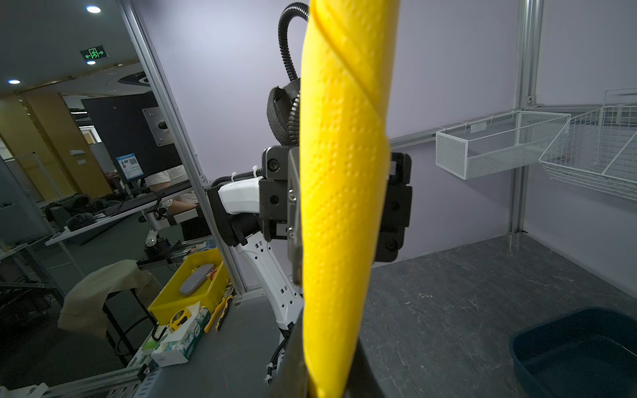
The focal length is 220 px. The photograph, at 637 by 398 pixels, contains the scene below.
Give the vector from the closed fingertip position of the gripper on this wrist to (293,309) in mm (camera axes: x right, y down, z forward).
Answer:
(-58, 180, 372)

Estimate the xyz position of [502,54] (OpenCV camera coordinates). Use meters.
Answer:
(0.523, -0.372, 0.647)

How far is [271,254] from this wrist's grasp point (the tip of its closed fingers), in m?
0.407

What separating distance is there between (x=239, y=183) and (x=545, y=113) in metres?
0.806

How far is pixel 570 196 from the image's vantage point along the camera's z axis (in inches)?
24.84

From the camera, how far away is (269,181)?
0.519ft

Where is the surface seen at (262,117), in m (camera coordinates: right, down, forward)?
(-0.178, -0.207, 0.666)

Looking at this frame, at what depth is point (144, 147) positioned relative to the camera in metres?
0.708

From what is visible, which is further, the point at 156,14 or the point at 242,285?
the point at 242,285

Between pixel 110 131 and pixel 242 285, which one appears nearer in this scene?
pixel 110 131

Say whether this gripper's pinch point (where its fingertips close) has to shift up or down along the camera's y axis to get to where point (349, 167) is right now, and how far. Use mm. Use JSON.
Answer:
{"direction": "up", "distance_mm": 55}

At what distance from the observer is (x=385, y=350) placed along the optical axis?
0.530 m

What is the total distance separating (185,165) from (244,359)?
1.754ft

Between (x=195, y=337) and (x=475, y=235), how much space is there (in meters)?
0.978

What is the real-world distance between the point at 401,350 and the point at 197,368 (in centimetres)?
52.9

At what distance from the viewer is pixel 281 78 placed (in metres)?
0.637

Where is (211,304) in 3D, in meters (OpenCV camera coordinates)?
(-0.365, 0.351, 0.739)

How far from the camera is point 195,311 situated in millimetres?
692

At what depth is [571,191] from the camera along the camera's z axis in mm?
626

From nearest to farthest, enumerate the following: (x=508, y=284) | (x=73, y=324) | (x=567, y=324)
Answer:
(x=567, y=324)
(x=508, y=284)
(x=73, y=324)

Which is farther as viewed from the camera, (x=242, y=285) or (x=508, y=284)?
(x=242, y=285)

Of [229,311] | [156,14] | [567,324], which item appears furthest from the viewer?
[229,311]

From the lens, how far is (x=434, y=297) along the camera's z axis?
24.76 inches

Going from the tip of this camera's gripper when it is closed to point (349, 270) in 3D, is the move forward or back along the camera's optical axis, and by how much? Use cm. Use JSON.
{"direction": "back", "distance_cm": 4.2}

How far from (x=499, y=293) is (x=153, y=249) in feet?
4.777

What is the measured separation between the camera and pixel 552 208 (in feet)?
2.241

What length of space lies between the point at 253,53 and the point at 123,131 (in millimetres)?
449
